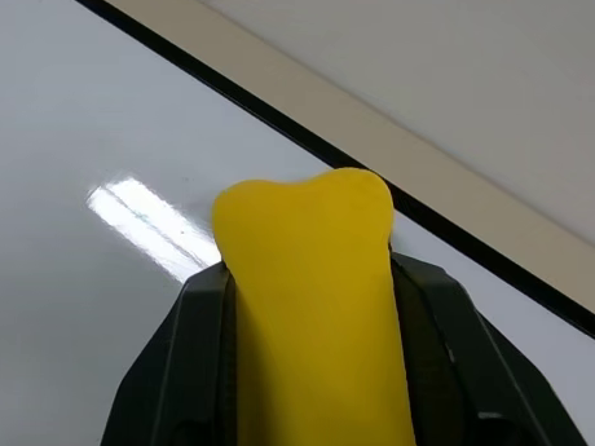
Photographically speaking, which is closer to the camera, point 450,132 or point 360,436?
point 360,436

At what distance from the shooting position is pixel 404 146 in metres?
0.127

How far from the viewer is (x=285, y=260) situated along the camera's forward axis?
0.300ft

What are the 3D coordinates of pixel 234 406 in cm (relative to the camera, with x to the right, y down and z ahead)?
(-1.0, 2.8, 7.7)

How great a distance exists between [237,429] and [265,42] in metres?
0.098

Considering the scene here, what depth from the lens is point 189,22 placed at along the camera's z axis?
134 millimetres

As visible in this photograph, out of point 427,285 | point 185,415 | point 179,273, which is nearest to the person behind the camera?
point 185,415

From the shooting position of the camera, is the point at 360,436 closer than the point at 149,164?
Yes

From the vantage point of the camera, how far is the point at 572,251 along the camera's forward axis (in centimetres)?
11.6

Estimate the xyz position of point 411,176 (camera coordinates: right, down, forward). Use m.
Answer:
(0.027, -0.011, 0.123)

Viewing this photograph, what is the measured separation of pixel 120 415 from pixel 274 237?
4.2 cm

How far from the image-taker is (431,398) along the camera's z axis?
0.074 meters

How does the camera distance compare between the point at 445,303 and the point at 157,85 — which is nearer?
the point at 445,303

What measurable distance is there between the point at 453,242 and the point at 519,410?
5.6cm

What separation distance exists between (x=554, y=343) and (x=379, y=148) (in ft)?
0.187

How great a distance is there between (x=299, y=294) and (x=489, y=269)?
0.156 ft

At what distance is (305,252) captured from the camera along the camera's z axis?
92 millimetres

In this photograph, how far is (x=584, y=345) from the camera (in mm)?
106

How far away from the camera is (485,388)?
6.5 centimetres

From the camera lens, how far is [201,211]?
117 millimetres

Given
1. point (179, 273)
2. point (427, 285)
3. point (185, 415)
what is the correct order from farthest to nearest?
point (179, 273)
point (427, 285)
point (185, 415)

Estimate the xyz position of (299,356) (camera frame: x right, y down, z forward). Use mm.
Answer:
(0, 22, 84)

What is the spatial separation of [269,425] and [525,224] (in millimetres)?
75
